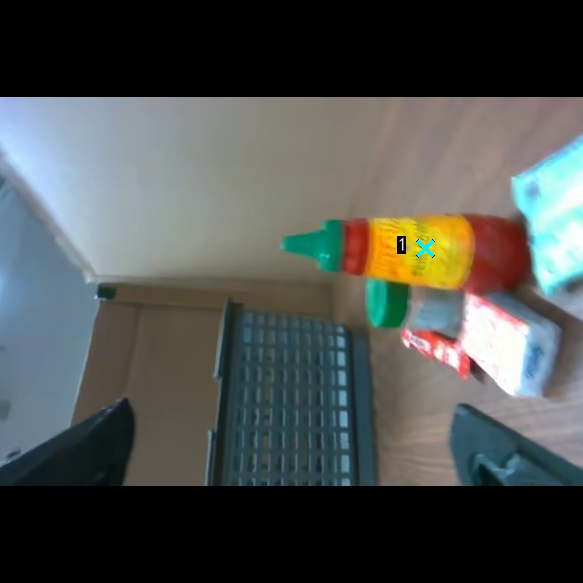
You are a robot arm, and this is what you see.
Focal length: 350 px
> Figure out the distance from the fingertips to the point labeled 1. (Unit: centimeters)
~19.5 cm
